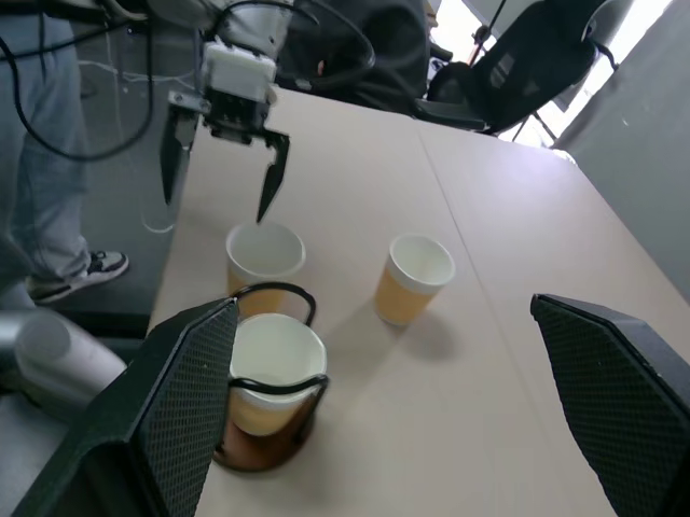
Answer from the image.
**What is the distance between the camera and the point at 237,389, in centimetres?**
28.3

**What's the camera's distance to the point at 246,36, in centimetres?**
34.8

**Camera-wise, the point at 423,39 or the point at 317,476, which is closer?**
point at 317,476

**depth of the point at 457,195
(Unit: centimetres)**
70.7

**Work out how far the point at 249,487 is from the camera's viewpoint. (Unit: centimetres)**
33.1

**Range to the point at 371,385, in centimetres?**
42.3

